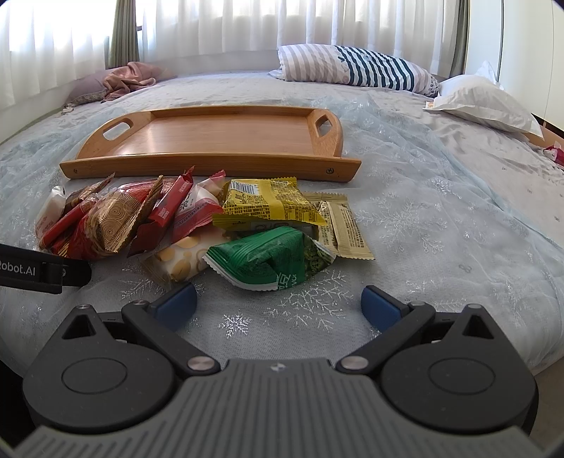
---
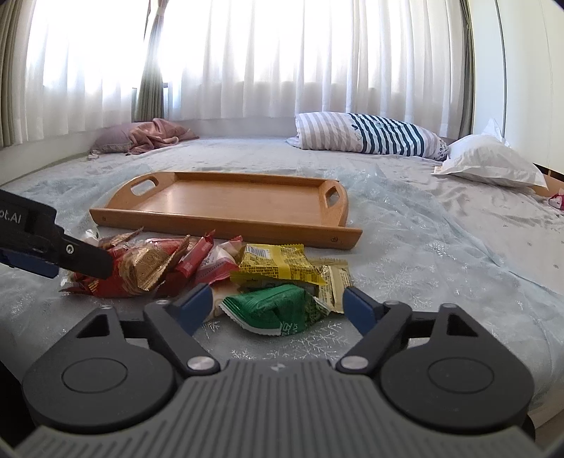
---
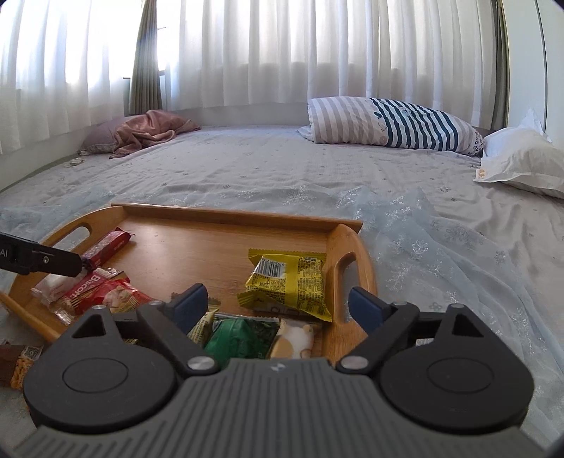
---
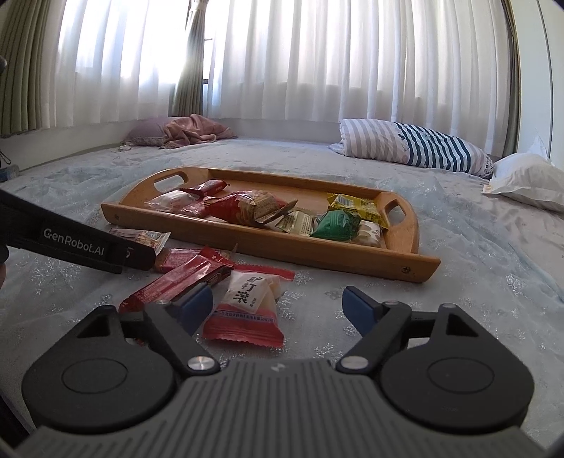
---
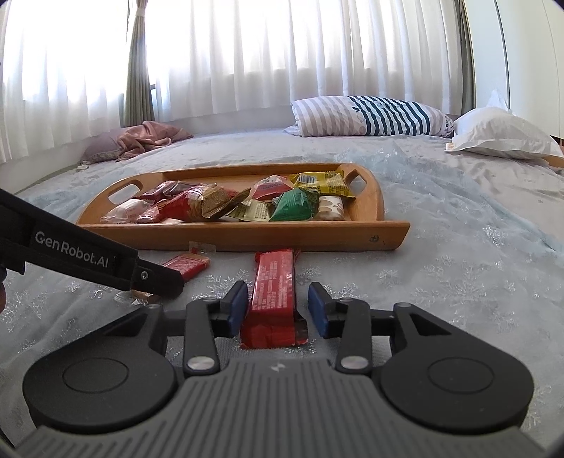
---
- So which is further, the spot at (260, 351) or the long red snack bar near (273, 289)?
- The long red snack bar near (273, 289).
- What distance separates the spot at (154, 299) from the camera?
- 0.157 meters.
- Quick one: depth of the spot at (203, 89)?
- 1.542 meters.
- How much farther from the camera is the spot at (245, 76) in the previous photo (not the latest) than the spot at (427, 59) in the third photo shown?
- 0.433 meters.
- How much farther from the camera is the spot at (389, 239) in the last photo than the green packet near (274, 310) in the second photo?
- 0.042 meters.
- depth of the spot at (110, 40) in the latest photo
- 1.087 meters.
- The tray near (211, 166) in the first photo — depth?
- 0.255 meters.
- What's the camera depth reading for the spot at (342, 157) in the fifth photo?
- 0.508 meters.
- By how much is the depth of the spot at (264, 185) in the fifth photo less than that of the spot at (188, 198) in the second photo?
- 0.116 meters.
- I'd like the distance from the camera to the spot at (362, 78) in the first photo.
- 1.087 meters.
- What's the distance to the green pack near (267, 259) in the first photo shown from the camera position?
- 0.138 meters.
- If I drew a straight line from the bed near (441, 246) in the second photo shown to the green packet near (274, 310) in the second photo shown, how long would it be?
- 0.252 meters.
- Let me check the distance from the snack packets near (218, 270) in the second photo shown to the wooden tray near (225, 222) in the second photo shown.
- 0.102 meters.
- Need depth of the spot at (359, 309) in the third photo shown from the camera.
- 0.115 meters.
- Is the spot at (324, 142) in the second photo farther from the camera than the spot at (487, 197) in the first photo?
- Yes.
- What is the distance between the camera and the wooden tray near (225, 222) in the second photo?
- 0.295 meters.
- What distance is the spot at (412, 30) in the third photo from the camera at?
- 1.088 meters.
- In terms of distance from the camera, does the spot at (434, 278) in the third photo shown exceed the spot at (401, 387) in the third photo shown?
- Yes.
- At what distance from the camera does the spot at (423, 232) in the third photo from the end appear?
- 0.278 meters.
